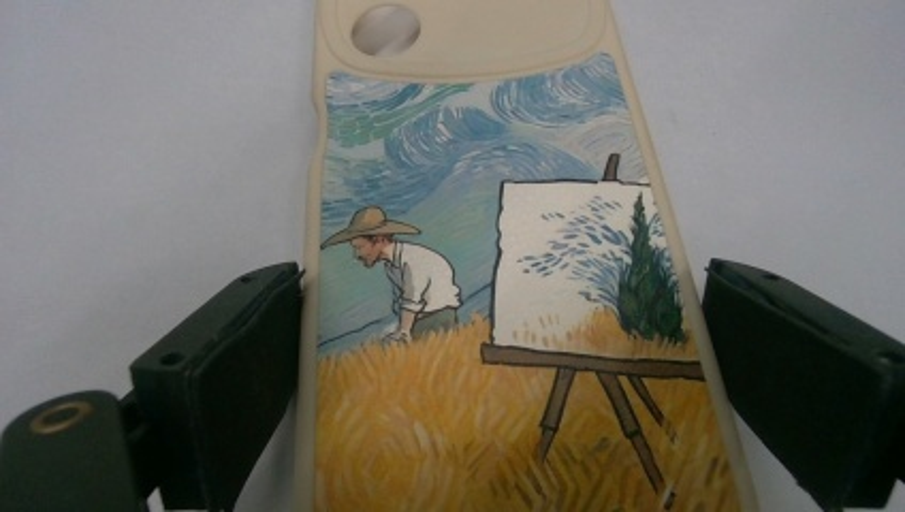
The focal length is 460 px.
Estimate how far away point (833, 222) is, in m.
0.113
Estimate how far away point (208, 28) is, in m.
0.140
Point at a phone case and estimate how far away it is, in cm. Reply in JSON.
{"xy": [513, 387], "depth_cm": 7.6}
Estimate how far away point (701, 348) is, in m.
0.079
